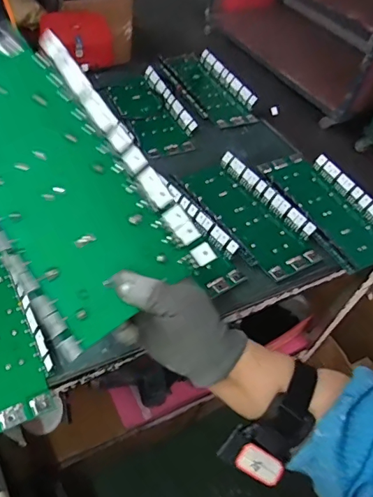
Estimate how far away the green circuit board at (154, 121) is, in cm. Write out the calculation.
Edge pixels: (131, 74), (188, 151)
True size: about 21.7 cm
Size in the image = sqrt((188 - 131)^2 + (151 - 74)^2) = 96 px
Focal length: about 440 px
Depth = focal length * true size / size in the image = 440 * 21.7 / 96 = 99.5 cm
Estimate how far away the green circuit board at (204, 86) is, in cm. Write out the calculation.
Edge pixels: (171, 57), (240, 126)
True size: about 23.9 cm
Size in the image = sqrt((240 - 171)^2 + (126 - 57)^2) = 98 px
Depth = focal length * true size / size in the image = 440 * 23.9 / 98 = 107.3 cm
